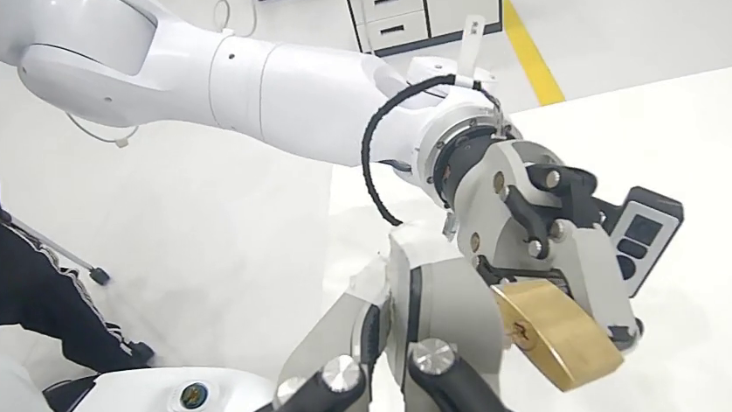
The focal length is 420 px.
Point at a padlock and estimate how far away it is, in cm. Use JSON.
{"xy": [564, 343], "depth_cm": 15.3}
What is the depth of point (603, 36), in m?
2.08
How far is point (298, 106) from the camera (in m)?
0.35
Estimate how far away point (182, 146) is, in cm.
235.4
